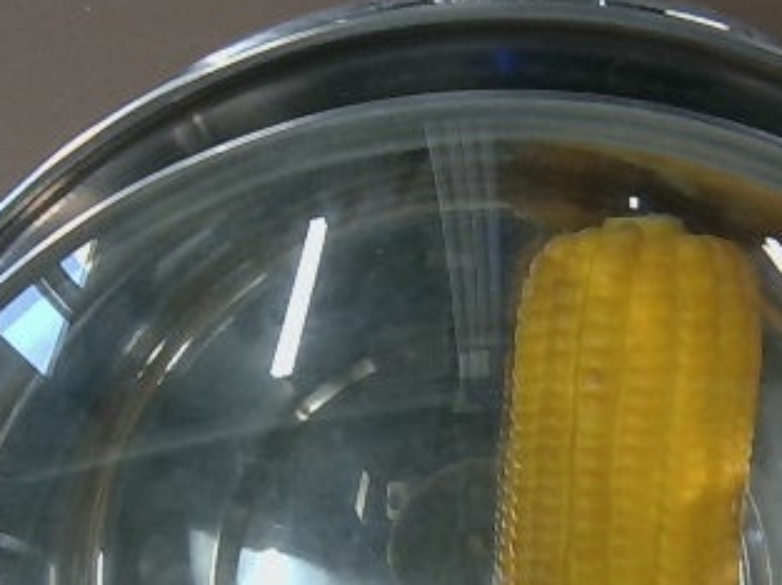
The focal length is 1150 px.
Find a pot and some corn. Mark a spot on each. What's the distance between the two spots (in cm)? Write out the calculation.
Pot: at (146, 541), depth ≈ 25.4 cm
Corn: at (635, 371), depth ≈ 21.9 cm
Offset in the image plane ≈ 10.7 cm
Depth offset = 25.4 - 21.9 = 3.5 cm
Straight-line distance = √(offset in the image plane² + depth offset²) = √(10.7² + 3.5²) = 11.3 cm
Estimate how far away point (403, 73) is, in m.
0.179
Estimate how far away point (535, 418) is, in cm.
23.4
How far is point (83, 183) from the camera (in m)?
0.182
